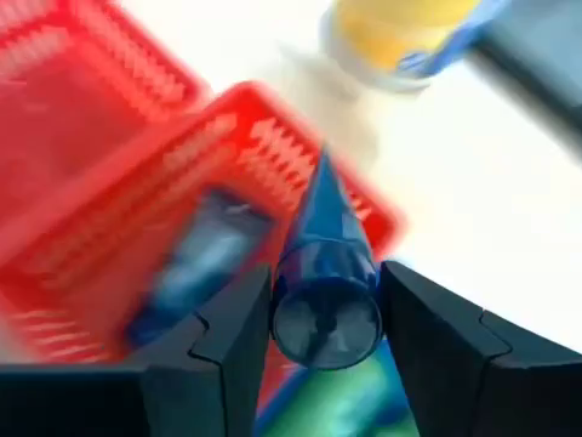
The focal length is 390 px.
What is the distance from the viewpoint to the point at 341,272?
9.0 centimetres

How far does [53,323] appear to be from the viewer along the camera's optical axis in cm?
16.9

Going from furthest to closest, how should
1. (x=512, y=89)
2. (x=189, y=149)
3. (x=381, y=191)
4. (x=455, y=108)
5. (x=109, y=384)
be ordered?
1. (x=512, y=89)
2. (x=455, y=108)
3. (x=381, y=191)
4. (x=189, y=149)
5. (x=109, y=384)

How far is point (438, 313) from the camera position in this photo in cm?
7.4

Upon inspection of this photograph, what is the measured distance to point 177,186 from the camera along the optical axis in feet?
0.71

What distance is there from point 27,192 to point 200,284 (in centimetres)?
10.7

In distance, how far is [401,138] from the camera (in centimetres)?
29.6

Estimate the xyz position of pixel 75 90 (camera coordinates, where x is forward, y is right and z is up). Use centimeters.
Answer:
(23.7, -13.0, 7.7)

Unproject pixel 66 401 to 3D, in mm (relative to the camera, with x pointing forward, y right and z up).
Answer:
(35, -20, -16)

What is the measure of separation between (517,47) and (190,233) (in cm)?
33.2

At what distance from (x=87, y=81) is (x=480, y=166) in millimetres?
285

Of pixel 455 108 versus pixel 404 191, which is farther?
pixel 455 108

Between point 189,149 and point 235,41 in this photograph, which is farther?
point 235,41

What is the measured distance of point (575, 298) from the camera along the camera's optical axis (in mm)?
287

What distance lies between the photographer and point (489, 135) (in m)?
0.32

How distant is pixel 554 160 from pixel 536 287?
121 mm

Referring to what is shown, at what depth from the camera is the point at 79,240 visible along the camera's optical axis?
0.587 feet
